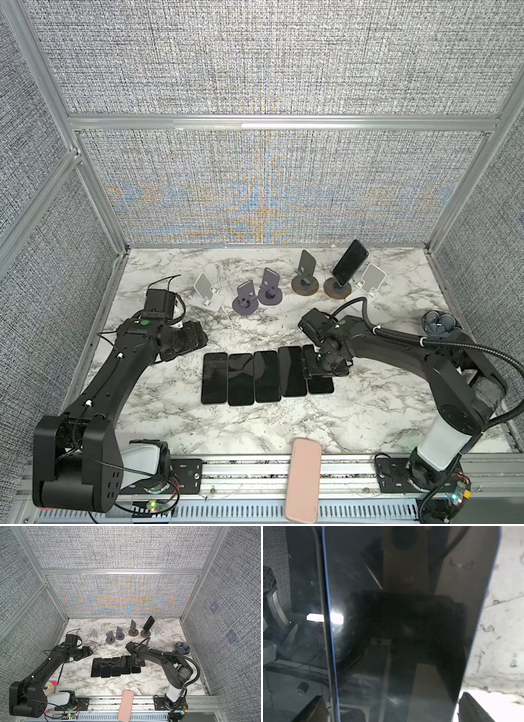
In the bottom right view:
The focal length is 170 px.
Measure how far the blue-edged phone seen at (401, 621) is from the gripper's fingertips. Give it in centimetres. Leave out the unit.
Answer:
4.7
